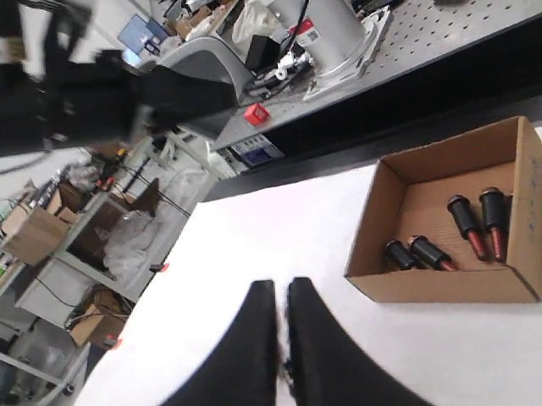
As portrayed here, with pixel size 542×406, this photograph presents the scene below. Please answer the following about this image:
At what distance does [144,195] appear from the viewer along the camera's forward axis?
9.554ft

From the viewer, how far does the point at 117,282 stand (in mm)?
2529

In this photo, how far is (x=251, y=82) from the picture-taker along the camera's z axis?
1.001 meters

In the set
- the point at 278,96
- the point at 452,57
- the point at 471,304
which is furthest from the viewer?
the point at 278,96

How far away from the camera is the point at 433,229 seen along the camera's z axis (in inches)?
16.38

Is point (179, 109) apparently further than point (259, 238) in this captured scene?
No

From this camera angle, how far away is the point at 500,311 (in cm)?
31.8

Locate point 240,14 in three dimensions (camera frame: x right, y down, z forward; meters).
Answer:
(-0.279, -1.453, 3.496)

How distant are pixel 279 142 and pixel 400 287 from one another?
0.486m

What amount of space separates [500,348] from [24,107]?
373 mm

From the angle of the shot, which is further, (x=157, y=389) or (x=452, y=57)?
(x=157, y=389)

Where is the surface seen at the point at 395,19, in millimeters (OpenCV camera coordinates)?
(194, -273, 674)

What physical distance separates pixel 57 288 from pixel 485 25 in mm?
2766

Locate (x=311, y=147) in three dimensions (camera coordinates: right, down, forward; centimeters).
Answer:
(6.8, -7.5, 76.6)

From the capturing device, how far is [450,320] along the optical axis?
343 millimetres

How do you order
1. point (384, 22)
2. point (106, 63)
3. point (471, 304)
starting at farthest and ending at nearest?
point (384, 22) → point (471, 304) → point (106, 63)

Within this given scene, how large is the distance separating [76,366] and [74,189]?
1.358 meters

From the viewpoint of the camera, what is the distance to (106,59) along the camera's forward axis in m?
0.296

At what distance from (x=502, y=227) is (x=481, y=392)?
0.135 meters

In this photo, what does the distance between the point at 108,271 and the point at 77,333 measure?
0.385 meters

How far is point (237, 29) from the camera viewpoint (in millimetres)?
3432

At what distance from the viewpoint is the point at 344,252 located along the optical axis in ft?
1.609

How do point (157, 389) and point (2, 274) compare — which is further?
point (2, 274)
